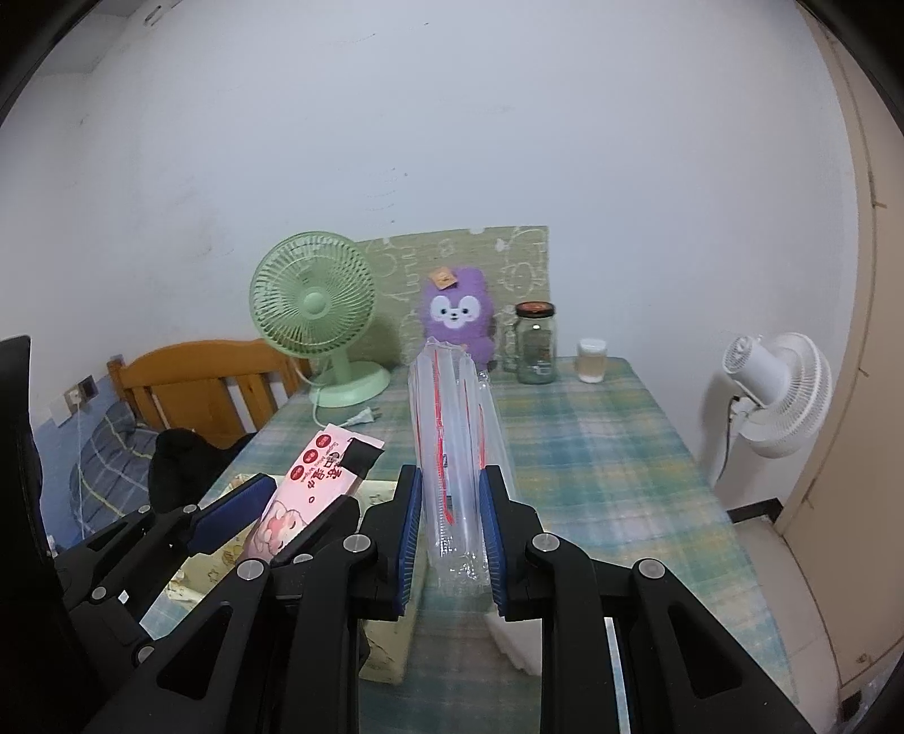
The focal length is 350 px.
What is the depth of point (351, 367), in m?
0.73
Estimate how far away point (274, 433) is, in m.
0.56
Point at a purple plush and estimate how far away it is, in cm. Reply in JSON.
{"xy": [456, 314], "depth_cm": 61.9}
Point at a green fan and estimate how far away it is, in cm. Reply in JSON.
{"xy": [312, 286], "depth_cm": 49.4}
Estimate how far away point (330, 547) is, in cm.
7.5
